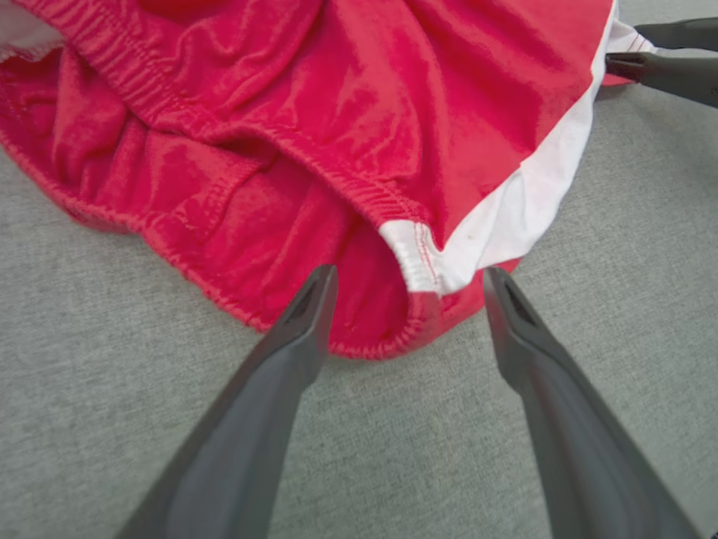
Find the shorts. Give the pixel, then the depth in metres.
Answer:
(294, 113), 0.138 metres

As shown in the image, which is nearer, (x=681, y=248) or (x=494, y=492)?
(x=494, y=492)

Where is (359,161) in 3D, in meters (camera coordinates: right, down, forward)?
(0.000, -0.037, 0.124)

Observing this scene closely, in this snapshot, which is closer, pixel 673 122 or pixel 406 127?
pixel 406 127

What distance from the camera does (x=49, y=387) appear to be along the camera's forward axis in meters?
0.111

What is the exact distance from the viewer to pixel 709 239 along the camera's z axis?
6.75 inches

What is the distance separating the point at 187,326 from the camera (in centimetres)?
12.1

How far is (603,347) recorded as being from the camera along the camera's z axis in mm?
142

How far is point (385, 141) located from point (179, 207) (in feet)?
0.233

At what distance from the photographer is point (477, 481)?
0.122m

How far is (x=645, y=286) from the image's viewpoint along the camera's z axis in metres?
0.154

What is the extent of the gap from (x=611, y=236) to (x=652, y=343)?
51mm

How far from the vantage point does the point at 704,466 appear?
0.139 m

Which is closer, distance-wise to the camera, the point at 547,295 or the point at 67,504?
the point at 67,504

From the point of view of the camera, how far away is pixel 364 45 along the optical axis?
5.20 inches

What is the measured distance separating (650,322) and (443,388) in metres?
0.105

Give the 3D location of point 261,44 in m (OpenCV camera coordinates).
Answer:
(-0.038, -0.088, 0.142)

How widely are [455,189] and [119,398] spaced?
122mm
